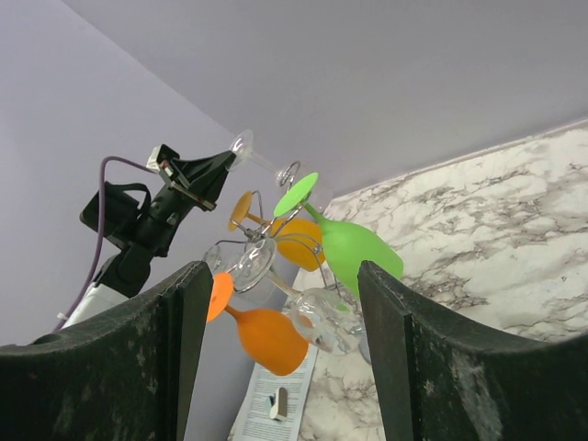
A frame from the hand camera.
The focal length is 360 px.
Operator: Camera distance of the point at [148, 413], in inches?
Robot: 3.4 inches.
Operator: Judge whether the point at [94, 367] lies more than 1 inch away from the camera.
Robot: Yes.
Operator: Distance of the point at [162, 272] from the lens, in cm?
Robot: 84.7 centimeters.
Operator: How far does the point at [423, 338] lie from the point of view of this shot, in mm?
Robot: 74 millimeters.
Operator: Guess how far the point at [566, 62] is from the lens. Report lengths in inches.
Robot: 21.4 inches.
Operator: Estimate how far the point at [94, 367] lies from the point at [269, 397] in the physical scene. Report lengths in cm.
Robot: 80.1 centimeters.
